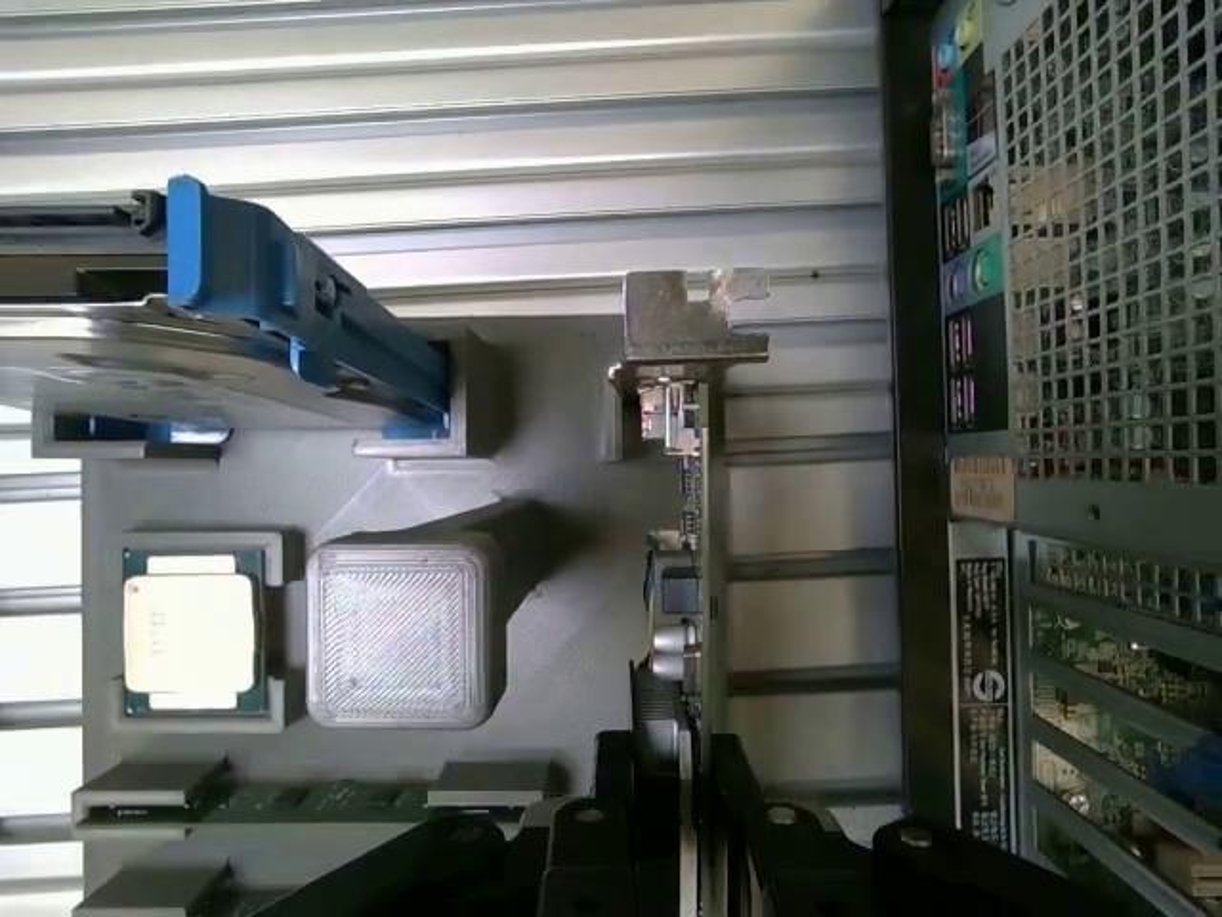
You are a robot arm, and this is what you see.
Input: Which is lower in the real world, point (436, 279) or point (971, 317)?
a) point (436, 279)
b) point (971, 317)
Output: a
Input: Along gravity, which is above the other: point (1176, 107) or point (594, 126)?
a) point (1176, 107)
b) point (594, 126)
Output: a
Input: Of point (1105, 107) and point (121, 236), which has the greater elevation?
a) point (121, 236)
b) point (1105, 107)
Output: a
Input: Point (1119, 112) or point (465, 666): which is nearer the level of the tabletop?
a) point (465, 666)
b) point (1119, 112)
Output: b
